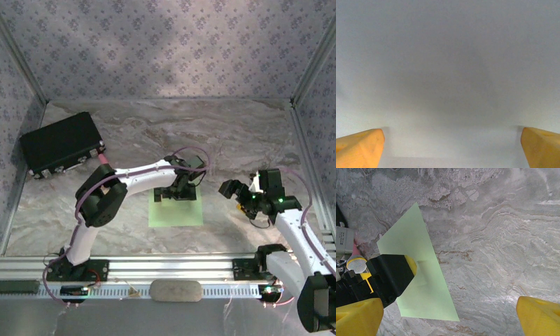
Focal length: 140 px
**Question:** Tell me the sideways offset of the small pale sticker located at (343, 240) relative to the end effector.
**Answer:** 151 millimetres to the left

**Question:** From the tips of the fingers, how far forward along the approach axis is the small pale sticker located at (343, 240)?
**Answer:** 113 millimetres

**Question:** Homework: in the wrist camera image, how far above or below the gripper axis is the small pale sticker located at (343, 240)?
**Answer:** 4 millimetres up

